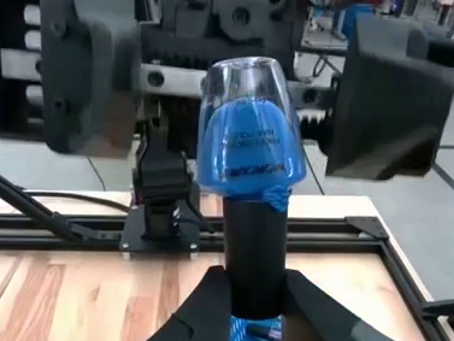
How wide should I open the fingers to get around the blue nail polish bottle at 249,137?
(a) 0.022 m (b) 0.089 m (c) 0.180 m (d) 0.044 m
(a)
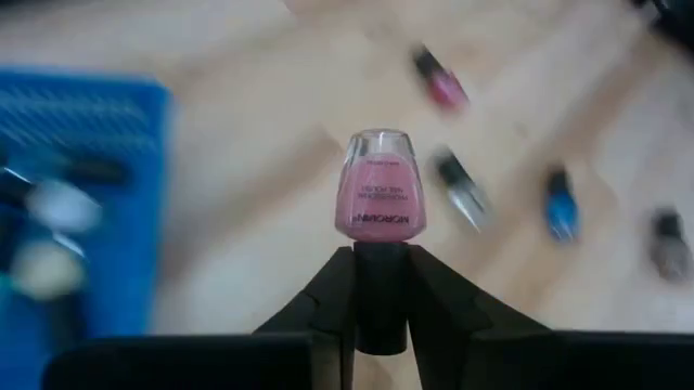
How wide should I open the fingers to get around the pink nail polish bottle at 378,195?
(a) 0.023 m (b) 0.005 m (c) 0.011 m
(a)
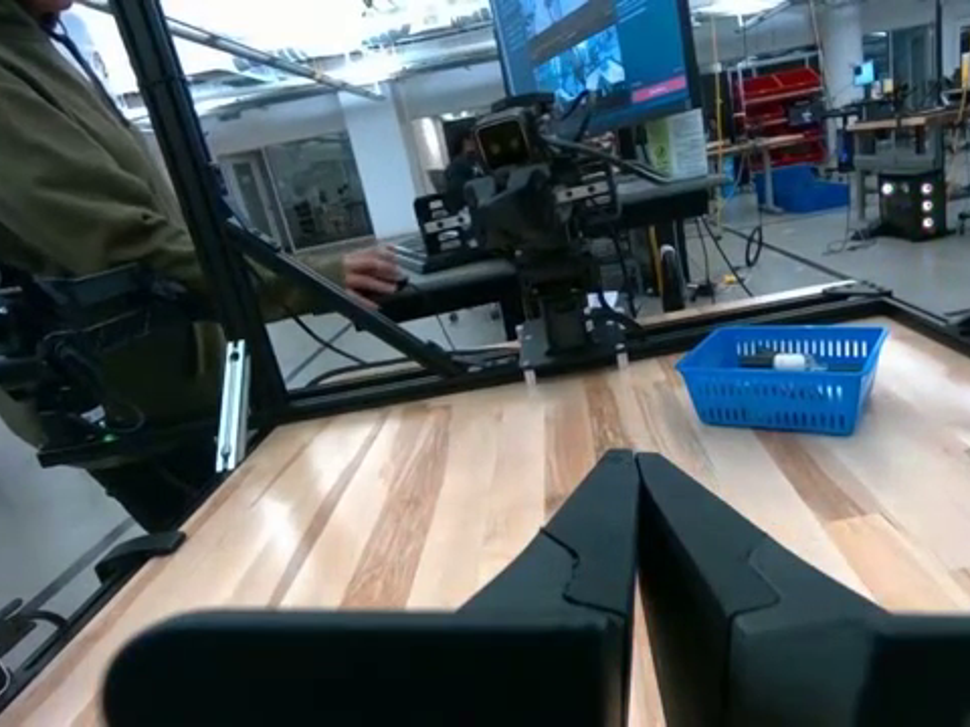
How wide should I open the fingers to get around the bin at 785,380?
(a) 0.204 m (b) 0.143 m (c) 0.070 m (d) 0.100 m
(b)
